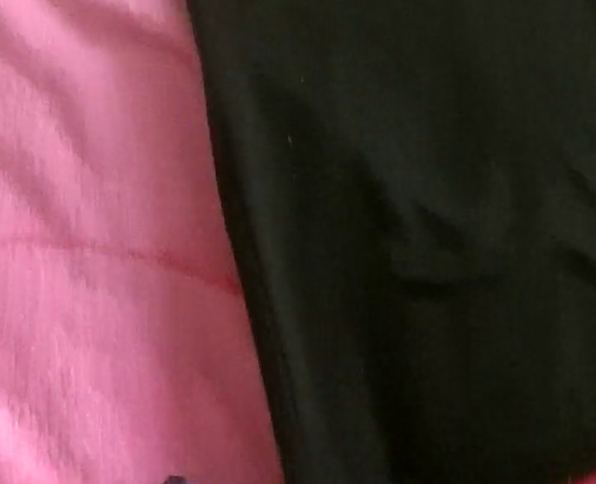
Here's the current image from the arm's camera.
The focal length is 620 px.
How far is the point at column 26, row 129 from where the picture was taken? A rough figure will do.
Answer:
Approximately 0.21m
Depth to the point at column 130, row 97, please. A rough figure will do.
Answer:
Approximately 0.21m
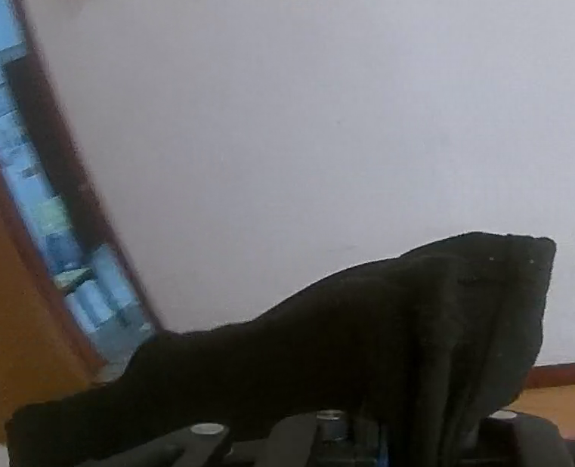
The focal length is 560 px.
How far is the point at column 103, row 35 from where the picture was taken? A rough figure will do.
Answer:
Approximately 1.62m
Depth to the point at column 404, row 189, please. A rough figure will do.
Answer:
Approximately 1.38m
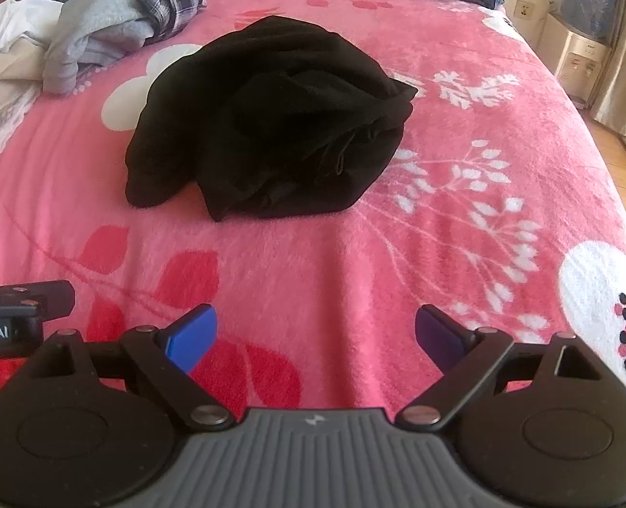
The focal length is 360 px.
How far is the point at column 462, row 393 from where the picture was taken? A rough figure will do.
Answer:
Approximately 0.06m
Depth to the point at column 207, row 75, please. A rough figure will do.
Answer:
Approximately 0.22m
